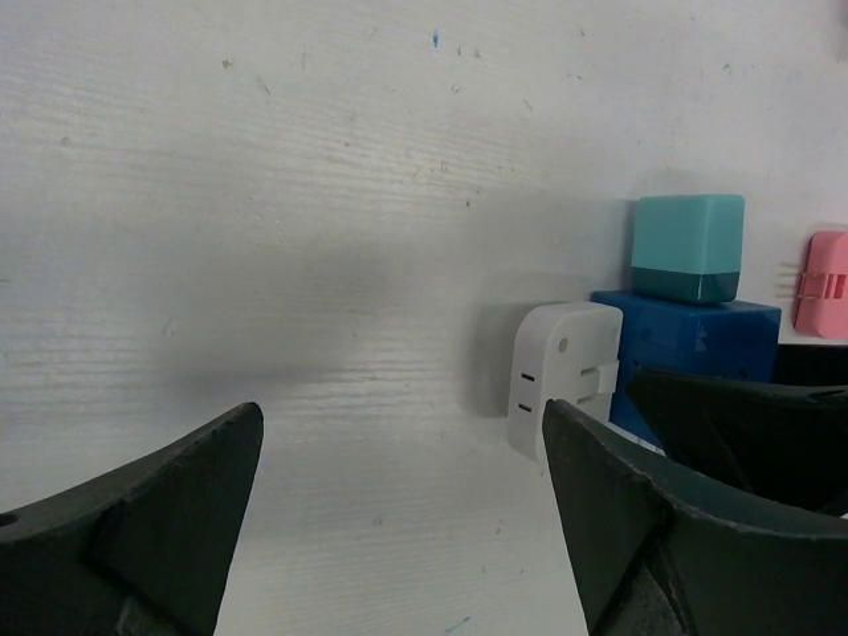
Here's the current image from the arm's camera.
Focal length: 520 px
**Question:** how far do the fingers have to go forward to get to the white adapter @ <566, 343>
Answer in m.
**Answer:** Approx. 0.049 m.

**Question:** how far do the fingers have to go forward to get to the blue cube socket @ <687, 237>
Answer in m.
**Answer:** Approx. 0.087 m.

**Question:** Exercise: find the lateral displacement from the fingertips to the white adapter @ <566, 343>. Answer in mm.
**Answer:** Right by 62 mm.

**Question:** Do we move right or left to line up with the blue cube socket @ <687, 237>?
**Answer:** Right.

